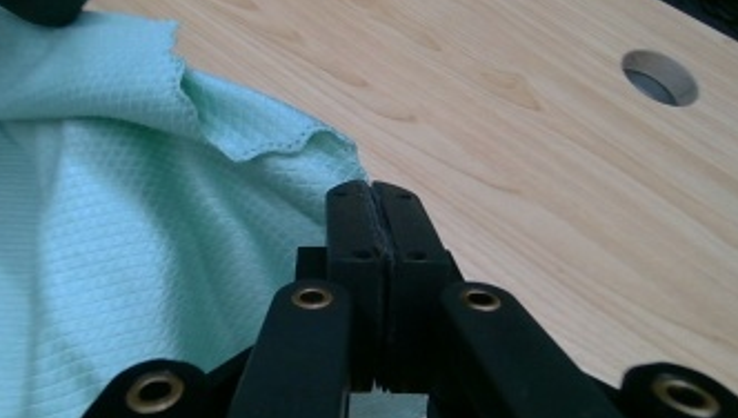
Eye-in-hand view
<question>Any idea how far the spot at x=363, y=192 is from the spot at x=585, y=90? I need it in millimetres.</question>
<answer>Approximately 253 mm.</answer>
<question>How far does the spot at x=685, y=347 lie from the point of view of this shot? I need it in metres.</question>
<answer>Approximately 0.22 m.</answer>
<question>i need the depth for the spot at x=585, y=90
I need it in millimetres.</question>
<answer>Approximately 301 mm.</answer>
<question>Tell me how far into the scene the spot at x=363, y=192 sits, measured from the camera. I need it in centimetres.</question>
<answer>Approximately 10 cm.</answer>
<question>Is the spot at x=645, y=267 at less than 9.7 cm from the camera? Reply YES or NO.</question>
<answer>NO.</answer>
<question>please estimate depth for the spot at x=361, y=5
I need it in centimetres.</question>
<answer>Approximately 30 cm.</answer>
